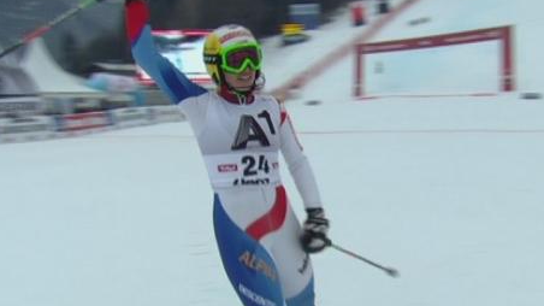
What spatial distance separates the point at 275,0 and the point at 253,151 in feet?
216

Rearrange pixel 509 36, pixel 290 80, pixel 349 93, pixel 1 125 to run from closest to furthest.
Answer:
1. pixel 1 125
2. pixel 509 36
3. pixel 349 93
4. pixel 290 80

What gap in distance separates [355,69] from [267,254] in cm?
2755

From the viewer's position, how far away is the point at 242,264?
281cm

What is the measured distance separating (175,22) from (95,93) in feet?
107

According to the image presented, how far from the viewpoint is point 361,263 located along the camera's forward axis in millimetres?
5490

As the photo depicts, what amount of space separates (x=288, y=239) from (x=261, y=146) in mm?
436

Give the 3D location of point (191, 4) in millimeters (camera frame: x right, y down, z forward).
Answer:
(-8322, -15464, 68358)

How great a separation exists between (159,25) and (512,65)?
4841cm

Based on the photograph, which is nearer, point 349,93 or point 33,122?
point 33,122

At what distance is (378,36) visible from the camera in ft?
145

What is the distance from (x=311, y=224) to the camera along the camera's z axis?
297cm

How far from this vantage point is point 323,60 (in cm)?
4102

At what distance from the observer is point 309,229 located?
9.72 ft

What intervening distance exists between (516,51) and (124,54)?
37.4 m

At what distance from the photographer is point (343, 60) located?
131ft

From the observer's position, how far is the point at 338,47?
146ft

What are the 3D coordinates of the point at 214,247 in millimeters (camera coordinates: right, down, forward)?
(-539, 892, 6142)

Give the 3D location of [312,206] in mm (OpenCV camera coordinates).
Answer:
(193, 256, 3103)

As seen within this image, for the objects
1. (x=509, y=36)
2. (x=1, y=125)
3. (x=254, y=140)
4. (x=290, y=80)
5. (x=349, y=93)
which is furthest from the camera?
(x=290, y=80)

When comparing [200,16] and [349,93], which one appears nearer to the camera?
[349,93]

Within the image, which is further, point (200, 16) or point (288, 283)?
point (200, 16)

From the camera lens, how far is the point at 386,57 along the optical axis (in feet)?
124
